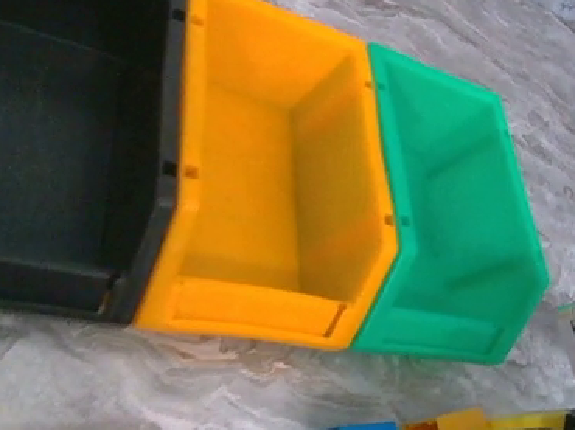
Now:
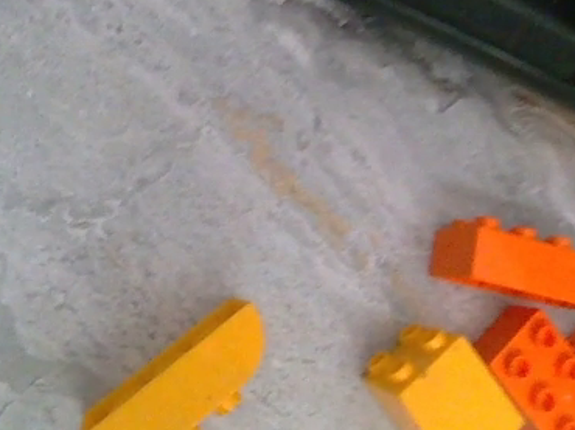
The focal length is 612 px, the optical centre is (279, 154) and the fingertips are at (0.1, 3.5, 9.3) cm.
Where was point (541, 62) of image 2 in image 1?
[63, 301]
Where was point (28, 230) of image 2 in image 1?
out of view
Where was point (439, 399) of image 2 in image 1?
out of view
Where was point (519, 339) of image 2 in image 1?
out of view
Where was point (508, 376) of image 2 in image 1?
out of view
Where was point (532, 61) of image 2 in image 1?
[54, 302]
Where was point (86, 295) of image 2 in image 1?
out of view
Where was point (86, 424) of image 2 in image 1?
out of view
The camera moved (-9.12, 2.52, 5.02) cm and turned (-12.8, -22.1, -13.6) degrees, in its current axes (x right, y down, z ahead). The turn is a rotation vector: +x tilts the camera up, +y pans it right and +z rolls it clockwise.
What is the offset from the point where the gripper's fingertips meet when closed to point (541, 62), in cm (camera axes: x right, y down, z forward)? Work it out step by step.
Match in image 1: (63, 301)
Lens distortion: small
Corrected for the turn = (63, 301) rotated by (12.8, 22.1, 13.6) degrees = (298, 133)
Parallax in x = 298 − 541 = -243 px
Pixels from centre = 298 − 279 = 19 px
Depth = (focal length × move right − pixels from centre × move ahead) / parallax = (612 × (-9.12) − 19 × 5.02) / (-243) = (-5581.44 − 95.38) / (-243) = -5676.82 / (-243) = 23.4 cm
Right of the camera = (x − centre x) × depth / focal length = (541 − 279) × 23.4 / 612 = 10.0 cm
Down from the camera = (y − centre y) × depth / focal length = (62 − 154) × 23.4 / 612 = -3.5 cm
From the fingertips = (right, down, depth) − fingertips = (10.0, -3.5, 23.4) − (0.1, 3.5, 9.3) = (9.9, -7.0, 14.1) cm
If I closed now, would that point be between the fingertips? no
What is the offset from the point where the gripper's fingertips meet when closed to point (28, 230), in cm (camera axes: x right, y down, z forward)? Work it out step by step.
Match in image 1: out of view, so can't triangulate
Estimated depth ≈ 20.7 cm
Right of the camera = (x − centre x) × depth / focal length = (28 − 279) × 20.7 / 612 = -8.5 cm
Down from the camera = (y − centre y) × depth / focal length = (230 − 154) × 20.7 / 612 = 2.6 cm
From the fingertips = (right, down, depth) − fingertips = (-8.5, 2.6, 20.7) − (0.1, 3.5, 9.3) = (-8.6, -0.9, 11.4) cm
If I closed now, would that point be between the fingertips? no
